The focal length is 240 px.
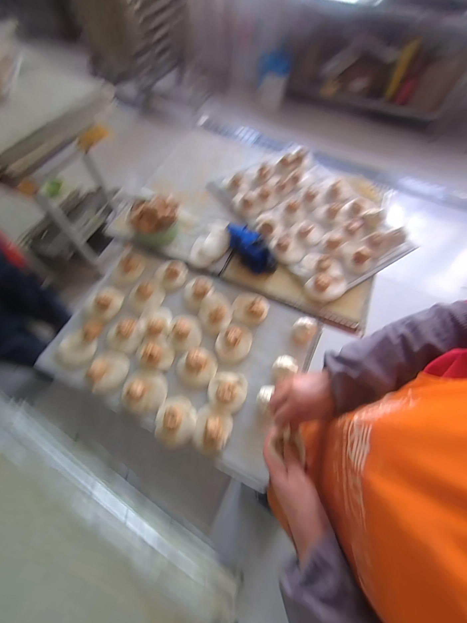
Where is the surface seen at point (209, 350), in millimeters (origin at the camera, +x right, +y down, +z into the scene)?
(-59, 98, 605)

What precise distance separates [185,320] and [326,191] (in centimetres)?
65.9

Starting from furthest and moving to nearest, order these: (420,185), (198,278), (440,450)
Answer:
1. (420,185)
2. (198,278)
3. (440,450)

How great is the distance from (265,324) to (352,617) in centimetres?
48.7

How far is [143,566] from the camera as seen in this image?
1.244ft

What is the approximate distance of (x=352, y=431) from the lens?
0.958 ft

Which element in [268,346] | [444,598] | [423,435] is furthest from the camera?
[268,346]

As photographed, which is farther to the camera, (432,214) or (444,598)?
(432,214)

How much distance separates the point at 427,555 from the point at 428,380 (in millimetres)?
174

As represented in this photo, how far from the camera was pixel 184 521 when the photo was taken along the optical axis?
1.628 ft

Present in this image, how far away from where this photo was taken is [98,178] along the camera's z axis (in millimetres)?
1381

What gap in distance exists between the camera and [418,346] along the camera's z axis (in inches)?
13.57

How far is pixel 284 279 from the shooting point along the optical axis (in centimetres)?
68.7

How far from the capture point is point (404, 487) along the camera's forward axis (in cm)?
20.4

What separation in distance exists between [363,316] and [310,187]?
0.486m

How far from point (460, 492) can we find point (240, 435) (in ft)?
1.376

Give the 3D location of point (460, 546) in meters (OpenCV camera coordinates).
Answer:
(0.145, 0.150, 0.155)

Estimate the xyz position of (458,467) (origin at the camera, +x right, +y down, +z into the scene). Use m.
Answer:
(0.164, 0.113, 0.178)

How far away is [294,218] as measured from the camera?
78.1 centimetres

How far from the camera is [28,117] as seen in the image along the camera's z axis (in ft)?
3.291

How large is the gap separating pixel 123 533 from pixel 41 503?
15.1cm

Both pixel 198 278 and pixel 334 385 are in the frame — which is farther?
pixel 198 278
